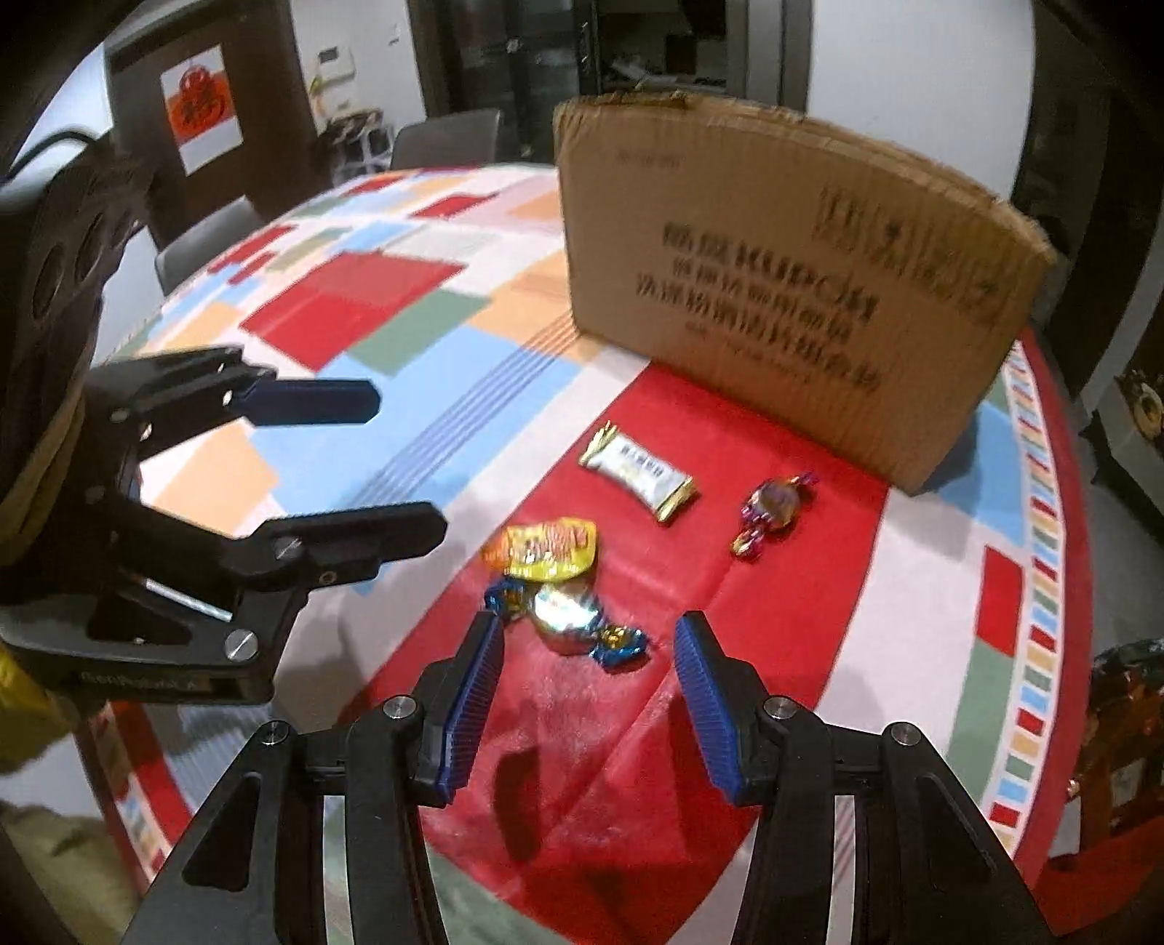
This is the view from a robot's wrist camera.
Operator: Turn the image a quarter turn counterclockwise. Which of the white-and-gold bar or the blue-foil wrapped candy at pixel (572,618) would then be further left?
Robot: The white-and-gold bar.
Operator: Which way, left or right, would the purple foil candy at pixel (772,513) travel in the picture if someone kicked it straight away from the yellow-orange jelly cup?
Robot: Right.
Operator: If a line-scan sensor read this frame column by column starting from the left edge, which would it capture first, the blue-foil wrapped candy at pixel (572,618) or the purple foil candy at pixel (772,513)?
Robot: The blue-foil wrapped candy.
